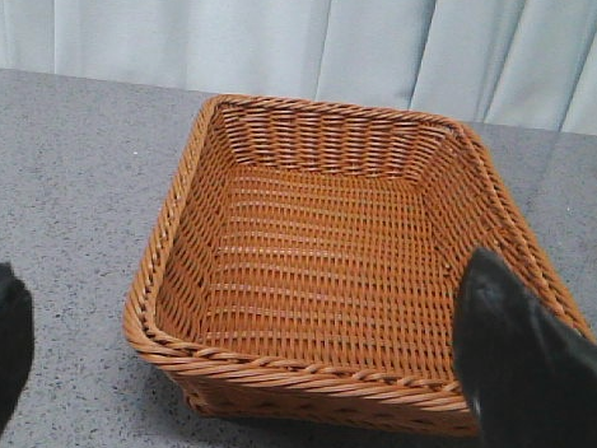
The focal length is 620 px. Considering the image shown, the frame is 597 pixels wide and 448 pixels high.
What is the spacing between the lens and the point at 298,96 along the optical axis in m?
0.75

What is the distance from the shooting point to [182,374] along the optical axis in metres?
0.28

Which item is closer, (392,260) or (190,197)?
(190,197)

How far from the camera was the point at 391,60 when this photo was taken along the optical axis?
2.358ft

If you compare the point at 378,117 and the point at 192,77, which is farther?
the point at 192,77

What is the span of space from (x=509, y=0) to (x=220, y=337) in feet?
1.71

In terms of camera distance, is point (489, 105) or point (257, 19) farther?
point (489, 105)

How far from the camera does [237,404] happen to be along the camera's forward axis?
0.33 meters

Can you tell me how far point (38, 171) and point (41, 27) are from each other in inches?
9.73

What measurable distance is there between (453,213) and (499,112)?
31.8cm

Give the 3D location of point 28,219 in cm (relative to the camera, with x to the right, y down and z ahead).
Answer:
(-20.7, -0.3, 47.1)

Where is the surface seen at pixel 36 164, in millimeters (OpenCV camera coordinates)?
(-233, -52, 542)

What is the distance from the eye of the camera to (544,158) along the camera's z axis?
0.70 meters

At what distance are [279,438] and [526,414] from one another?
270 mm

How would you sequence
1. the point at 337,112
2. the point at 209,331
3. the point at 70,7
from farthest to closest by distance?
1. the point at 70,7
2. the point at 337,112
3. the point at 209,331

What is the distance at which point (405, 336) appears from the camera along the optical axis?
0.40m

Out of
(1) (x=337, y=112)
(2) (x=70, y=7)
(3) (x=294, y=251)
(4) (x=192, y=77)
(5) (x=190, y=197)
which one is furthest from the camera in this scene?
(4) (x=192, y=77)

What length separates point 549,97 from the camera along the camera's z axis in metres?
0.76

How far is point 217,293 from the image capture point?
1.349 ft

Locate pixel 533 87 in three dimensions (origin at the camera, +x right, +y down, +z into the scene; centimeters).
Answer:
(27.7, -16.2, 74.9)

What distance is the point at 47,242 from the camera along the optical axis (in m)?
0.45

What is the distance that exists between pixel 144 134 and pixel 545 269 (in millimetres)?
398
